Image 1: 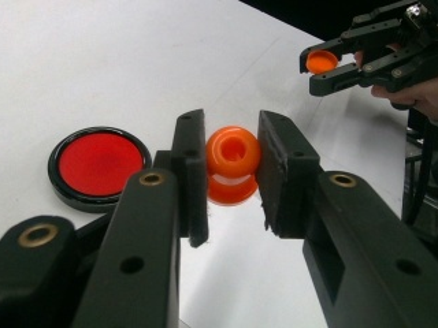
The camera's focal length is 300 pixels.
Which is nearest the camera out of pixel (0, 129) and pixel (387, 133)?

pixel (0, 129)

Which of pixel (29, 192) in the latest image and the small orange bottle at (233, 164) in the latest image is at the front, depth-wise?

the small orange bottle at (233, 164) in the latest image

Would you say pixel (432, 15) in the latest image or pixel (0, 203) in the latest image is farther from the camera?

pixel (432, 15) in the latest image

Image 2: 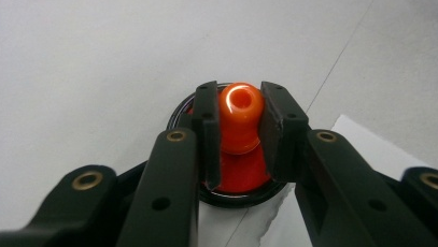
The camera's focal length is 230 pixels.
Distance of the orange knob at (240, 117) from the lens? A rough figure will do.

10 centimeters

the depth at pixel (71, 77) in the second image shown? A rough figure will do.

15 centimeters

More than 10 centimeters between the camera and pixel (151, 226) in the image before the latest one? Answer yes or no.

no

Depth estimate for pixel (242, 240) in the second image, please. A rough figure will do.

11 centimeters

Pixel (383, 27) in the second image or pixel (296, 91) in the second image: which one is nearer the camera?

pixel (296, 91) in the second image

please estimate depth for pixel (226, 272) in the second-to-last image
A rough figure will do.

19 centimeters

